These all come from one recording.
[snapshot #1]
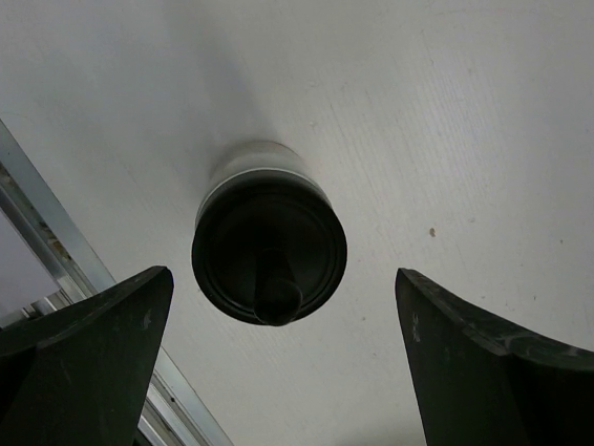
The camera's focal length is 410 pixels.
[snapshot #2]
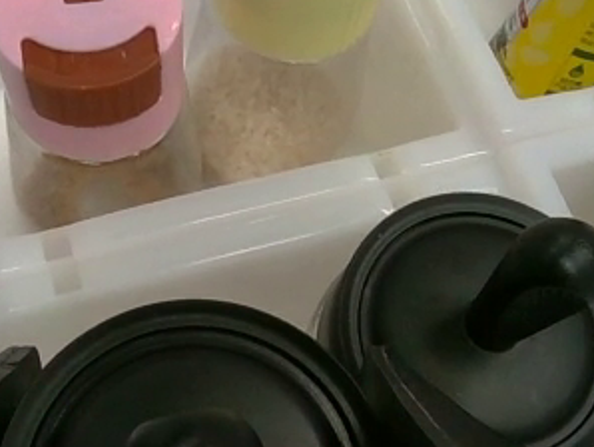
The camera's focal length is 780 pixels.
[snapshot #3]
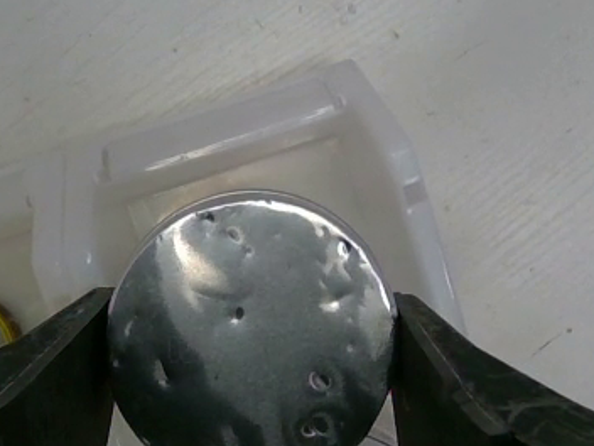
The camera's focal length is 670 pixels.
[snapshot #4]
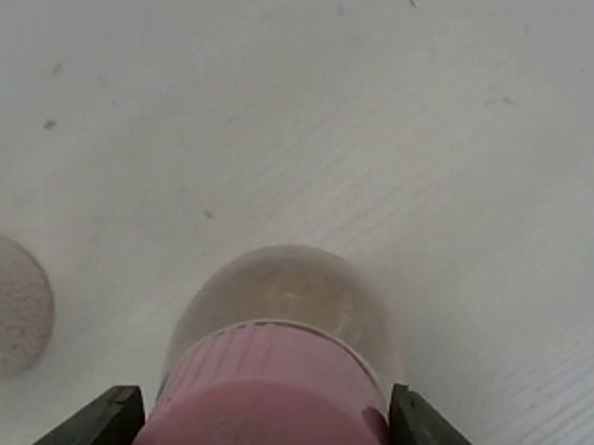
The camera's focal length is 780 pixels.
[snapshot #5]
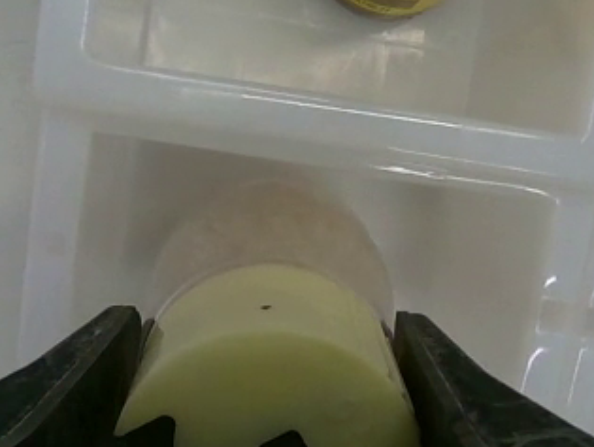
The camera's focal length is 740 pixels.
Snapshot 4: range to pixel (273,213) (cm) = 29.2
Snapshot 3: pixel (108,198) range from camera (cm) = 24.9
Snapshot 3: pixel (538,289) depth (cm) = 31.0
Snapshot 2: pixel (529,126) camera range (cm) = 21.7
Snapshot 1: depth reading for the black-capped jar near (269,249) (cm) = 15.8
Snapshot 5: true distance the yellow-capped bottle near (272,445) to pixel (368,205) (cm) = 13.9
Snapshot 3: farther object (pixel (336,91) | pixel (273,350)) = pixel (336,91)
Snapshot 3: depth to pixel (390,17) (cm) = 29.5
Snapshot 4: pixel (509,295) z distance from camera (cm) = 27.5
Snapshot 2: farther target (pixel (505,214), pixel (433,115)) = pixel (433,115)
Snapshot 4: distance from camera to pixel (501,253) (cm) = 27.6
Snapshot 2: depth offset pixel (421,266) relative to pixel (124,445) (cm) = 5.8
